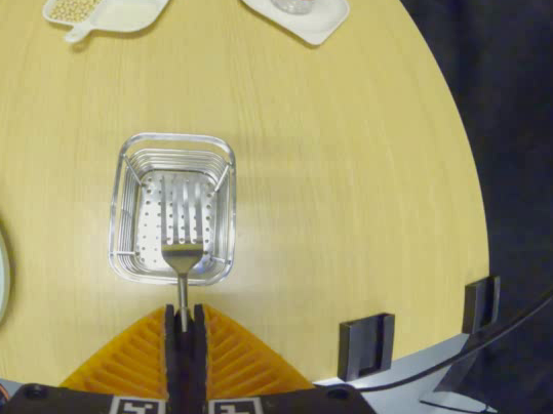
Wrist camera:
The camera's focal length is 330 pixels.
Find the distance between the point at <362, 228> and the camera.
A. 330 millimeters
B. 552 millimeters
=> A. 330 millimeters
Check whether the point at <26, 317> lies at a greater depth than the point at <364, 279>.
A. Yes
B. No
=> B. No
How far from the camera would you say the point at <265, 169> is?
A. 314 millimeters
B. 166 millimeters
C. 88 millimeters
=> A. 314 millimeters
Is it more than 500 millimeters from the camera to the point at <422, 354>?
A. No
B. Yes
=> A. No
